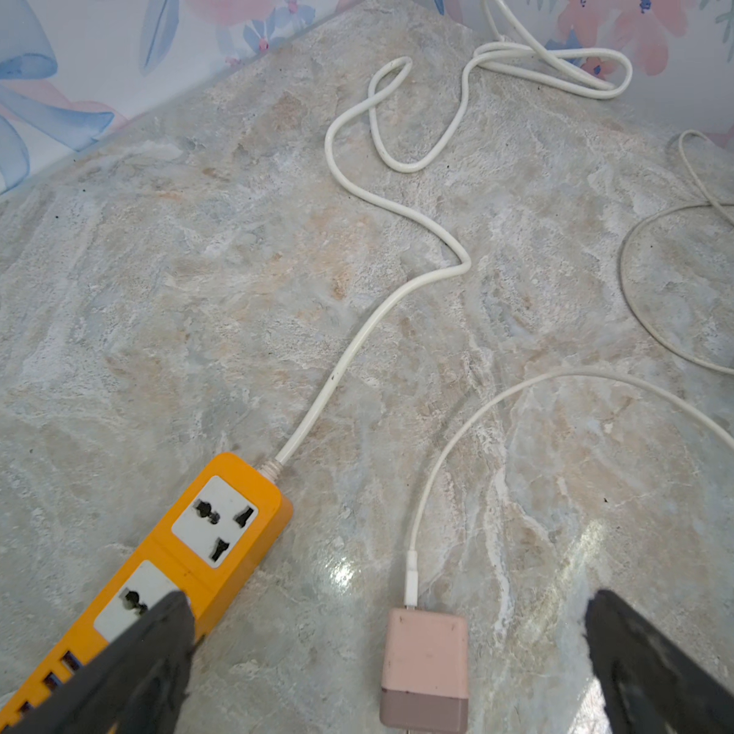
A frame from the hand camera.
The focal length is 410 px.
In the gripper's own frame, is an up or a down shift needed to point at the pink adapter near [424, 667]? Down
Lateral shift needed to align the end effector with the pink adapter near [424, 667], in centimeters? 1.6 cm to the right
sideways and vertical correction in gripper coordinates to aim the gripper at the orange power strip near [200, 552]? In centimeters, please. 10.0 cm to the left / 8.6 cm down
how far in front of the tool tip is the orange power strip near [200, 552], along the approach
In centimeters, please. About 8.9 cm
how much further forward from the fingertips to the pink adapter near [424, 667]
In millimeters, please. About 56 mm
